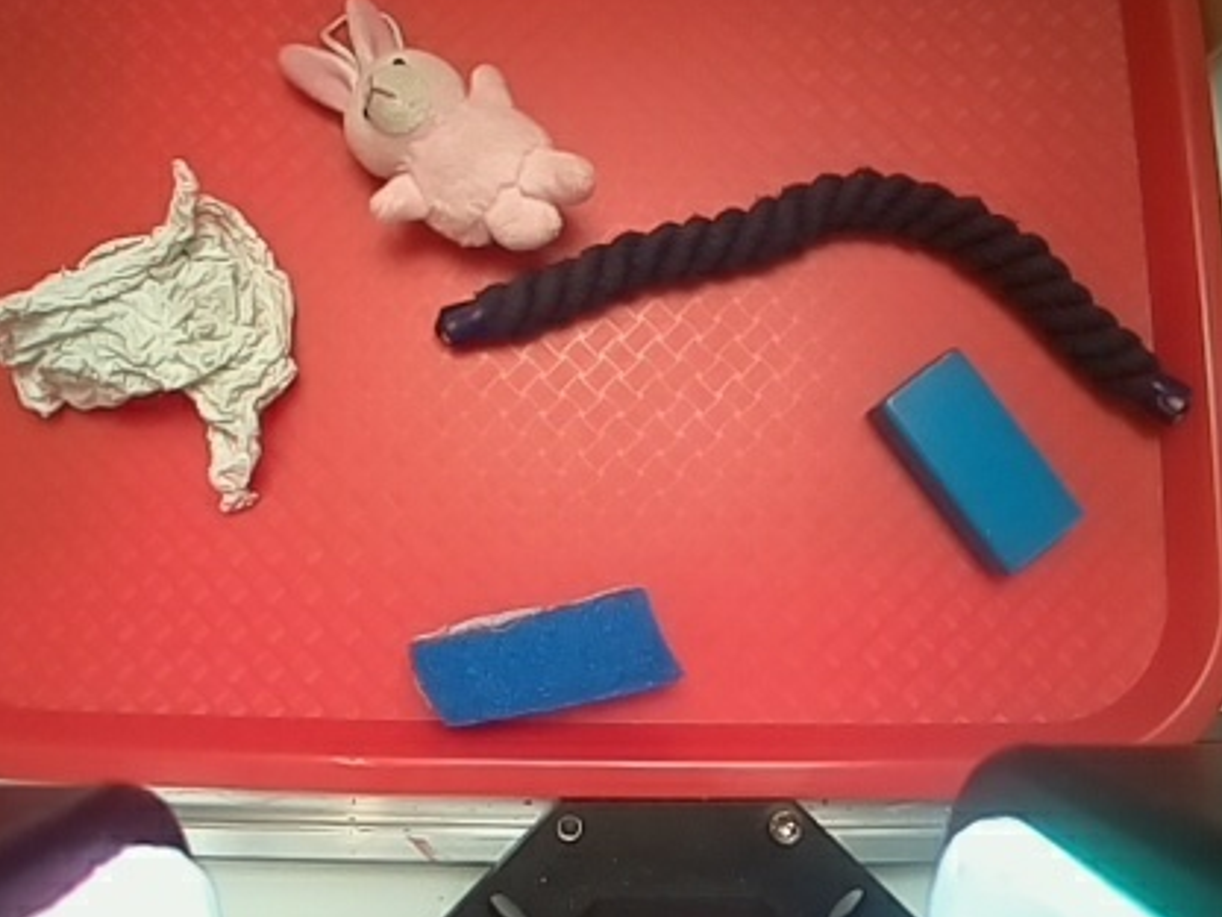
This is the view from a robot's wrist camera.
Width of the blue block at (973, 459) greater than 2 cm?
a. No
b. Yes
b.
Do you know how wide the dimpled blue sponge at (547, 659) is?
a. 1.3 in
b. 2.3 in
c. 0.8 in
a.
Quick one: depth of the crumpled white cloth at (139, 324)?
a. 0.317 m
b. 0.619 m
a.
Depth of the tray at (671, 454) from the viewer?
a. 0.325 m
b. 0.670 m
a.
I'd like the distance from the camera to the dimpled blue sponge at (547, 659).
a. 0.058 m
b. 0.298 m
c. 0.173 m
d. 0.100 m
b.
